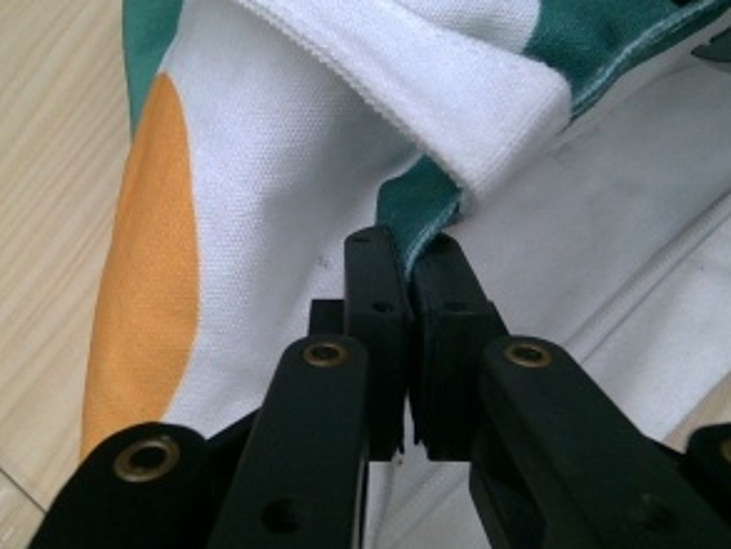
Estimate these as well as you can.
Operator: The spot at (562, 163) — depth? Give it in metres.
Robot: 0.182 metres from the camera.
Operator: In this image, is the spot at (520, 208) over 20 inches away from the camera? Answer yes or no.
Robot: No
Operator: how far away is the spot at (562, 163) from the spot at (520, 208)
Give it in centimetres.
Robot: They're about 2.2 centimetres apart.
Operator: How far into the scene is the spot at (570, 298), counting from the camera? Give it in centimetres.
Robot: 16.1 centimetres, roughly.
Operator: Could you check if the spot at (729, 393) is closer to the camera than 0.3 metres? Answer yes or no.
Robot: Yes
